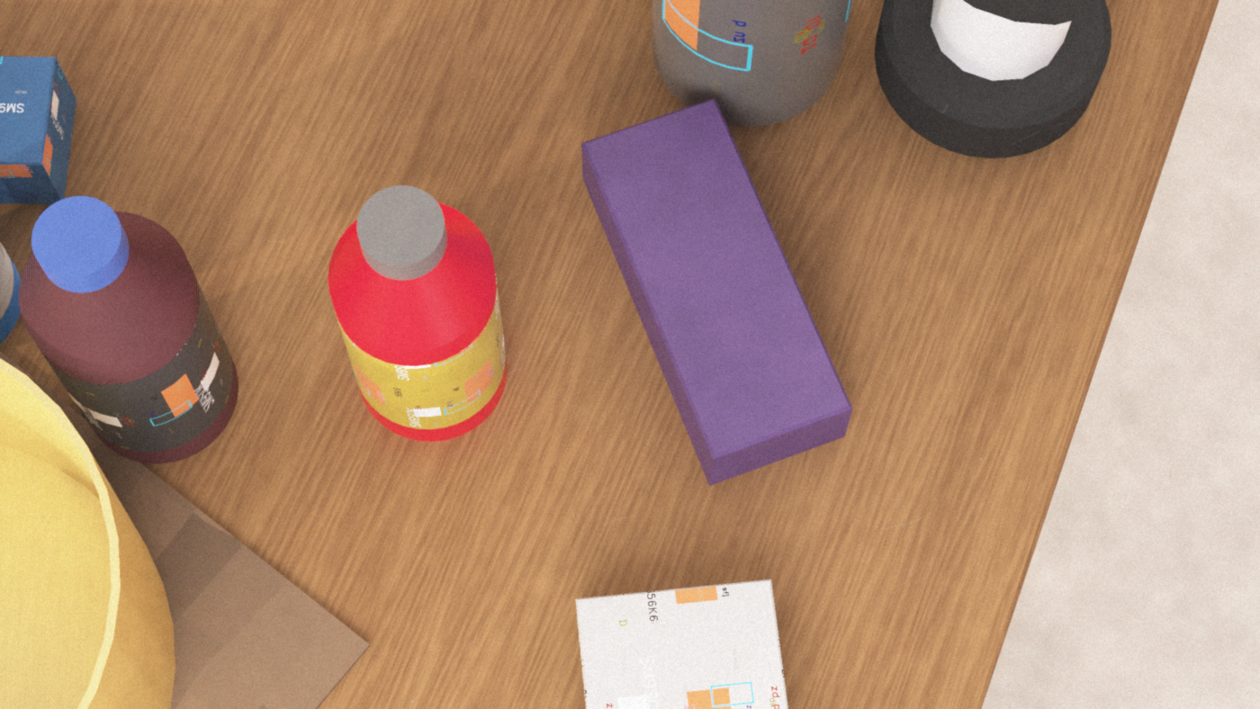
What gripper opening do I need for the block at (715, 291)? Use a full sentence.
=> The breadth of the block at (715, 291) is about 6.2 centimetres.
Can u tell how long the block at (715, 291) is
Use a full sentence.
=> The maximum extent of the block at (715, 291) is roughly 14.6 centimetres.
